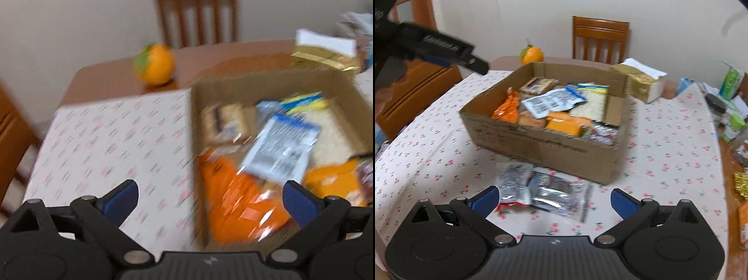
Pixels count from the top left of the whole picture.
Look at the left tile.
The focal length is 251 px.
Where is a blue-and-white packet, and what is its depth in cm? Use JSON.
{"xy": [284, 147], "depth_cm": 30.5}
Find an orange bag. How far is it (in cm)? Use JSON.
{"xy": [241, 200], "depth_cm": 25.4}
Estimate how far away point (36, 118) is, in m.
1.46
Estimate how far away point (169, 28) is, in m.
1.12
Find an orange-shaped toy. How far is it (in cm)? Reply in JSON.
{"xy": [155, 65], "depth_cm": 44.5}
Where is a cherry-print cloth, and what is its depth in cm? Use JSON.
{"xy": [106, 147], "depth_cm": 37.6}
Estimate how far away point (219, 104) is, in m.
0.39
